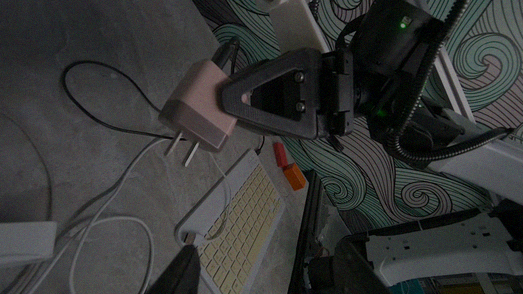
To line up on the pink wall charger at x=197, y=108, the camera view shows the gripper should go up.
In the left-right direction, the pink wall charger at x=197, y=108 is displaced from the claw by 4.2 cm left.
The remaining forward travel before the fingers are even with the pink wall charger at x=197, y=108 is 6.6 cm.
